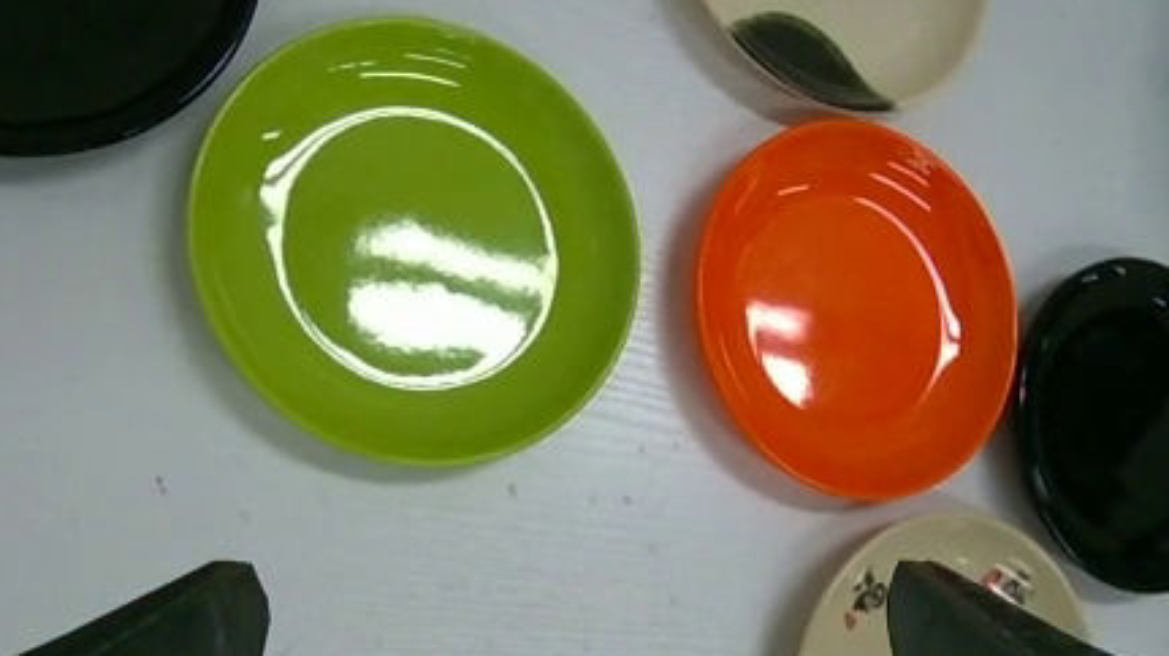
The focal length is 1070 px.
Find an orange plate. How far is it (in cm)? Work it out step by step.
Position in the image: (855, 288)
Opposite edges: (857, 123), (857, 497)
Size in pixels = 497 - 123 = 374 px
True size ~ 14.9 cm
Depth = focal length * true size / size in pixels = 1070 * 14.9 / 374 = 42.6 cm
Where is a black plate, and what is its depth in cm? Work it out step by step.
Position in the image: (1137, 410)
Opposite edges: (1140, 261), (1140, 592)
Size in pixels = 592 - 261 = 331 px
True size ~ 14.9 cm
Depth = focal length * true size / size in pixels = 1070 * 14.9 / 331 = 48.2 cm
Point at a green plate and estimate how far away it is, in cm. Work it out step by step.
Position in the image: (416, 248)
Opposite edges: (191, 242), (638, 242)
Size in pixels = 638 - 191 = 447 px
True size ~ 15.0 cm
Depth = focal length * true size / size in pixels = 1070 * 15.0 / 447 = 35.9 cm
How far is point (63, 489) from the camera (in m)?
0.316
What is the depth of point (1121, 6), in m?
0.505
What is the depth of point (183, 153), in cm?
33.5
